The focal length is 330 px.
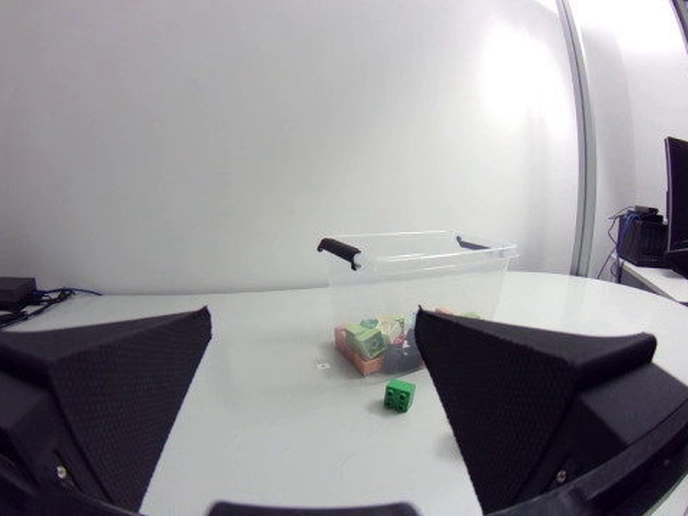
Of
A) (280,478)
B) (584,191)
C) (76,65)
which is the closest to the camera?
(280,478)

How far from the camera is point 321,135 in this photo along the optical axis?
77.0cm

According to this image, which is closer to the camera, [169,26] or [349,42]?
[169,26]

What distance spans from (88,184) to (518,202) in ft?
4.394

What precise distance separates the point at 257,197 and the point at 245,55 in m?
0.364

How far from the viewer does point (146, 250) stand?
0.682 meters

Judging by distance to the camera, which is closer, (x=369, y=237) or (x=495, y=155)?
(x=369, y=237)

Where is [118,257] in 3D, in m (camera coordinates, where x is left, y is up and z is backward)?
(0.549, -0.008, -0.658)

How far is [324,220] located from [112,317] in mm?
558

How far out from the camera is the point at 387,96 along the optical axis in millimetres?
807

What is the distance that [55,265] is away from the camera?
59.3 cm

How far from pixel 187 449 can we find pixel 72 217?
2.209 feet

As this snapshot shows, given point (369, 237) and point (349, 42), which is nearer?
point (369, 237)

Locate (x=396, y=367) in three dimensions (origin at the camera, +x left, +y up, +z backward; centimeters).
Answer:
(-7.4, -15.2, -42.9)

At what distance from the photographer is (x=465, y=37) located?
853mm

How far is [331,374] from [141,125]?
2.243 feet

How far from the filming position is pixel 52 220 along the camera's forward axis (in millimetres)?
569

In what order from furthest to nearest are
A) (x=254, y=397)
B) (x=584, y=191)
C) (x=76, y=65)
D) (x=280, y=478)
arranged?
(x=584, y=191)
(x=76, y=65)
(x=254, y=397)
(x=280, y=478)

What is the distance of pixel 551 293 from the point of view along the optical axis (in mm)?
770

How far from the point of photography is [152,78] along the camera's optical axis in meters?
0.592

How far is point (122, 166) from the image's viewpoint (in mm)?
618

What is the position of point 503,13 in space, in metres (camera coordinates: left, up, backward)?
(-0.662, 0.927, -0.891)

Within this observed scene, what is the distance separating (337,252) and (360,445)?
23.6 centimetres
